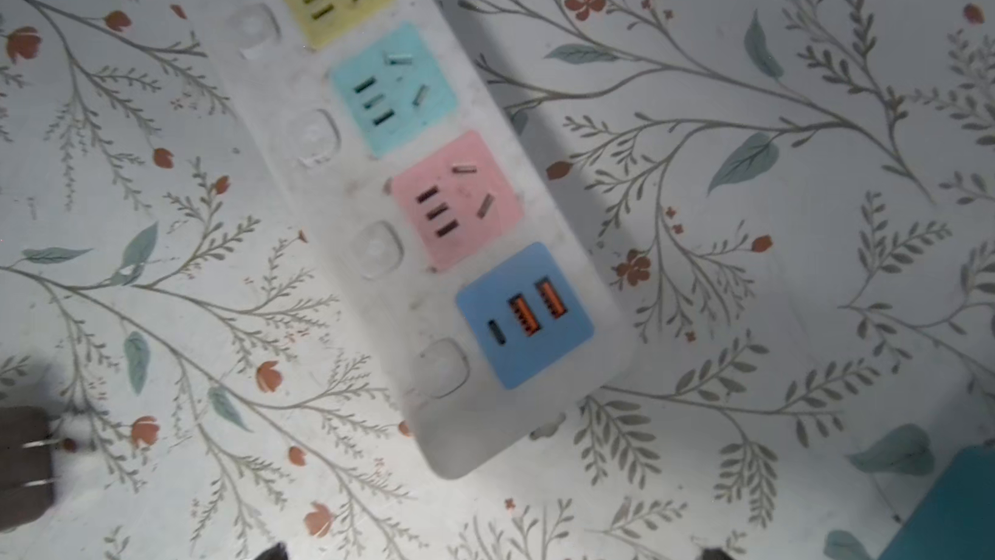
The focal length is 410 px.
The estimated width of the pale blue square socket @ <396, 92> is 3.3 centimetres.
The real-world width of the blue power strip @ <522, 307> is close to 3.4 centimetres.
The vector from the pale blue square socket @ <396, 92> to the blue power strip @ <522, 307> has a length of 8.0 centimetres.
